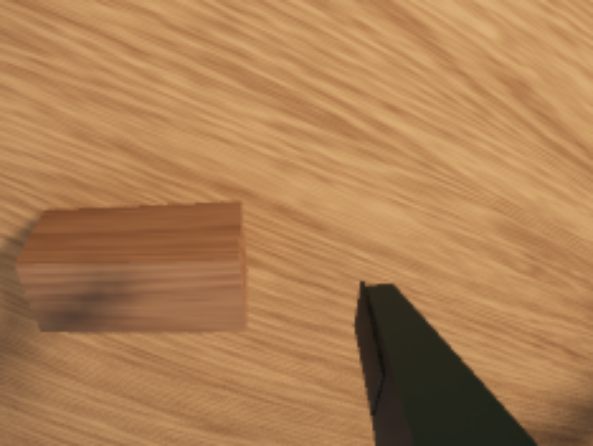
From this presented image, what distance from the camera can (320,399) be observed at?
1.071 ft

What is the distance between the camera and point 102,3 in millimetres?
189

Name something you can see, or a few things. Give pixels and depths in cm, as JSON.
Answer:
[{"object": "block", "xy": [138, 269], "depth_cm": 20.9}]

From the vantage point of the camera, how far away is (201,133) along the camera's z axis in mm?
223

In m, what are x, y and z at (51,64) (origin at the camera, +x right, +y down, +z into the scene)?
(-0.099, -0.063, 0.201)

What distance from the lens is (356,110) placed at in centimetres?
22.2

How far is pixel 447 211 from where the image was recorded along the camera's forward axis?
25.4cm

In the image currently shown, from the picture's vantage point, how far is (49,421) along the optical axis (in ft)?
1.100

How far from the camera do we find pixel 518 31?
20.6 centimetres

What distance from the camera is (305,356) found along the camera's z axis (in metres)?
0.303
